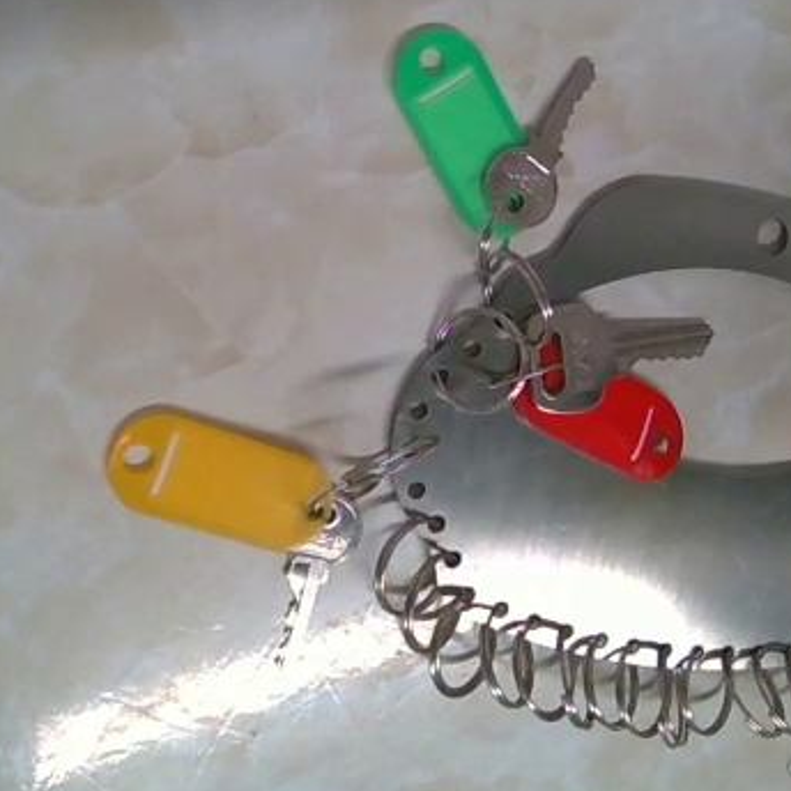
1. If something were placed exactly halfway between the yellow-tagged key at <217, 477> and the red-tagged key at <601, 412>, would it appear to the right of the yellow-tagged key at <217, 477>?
yes
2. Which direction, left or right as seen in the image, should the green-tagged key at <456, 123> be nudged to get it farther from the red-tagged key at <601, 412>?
left
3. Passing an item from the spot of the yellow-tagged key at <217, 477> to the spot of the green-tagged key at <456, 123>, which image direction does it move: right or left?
right
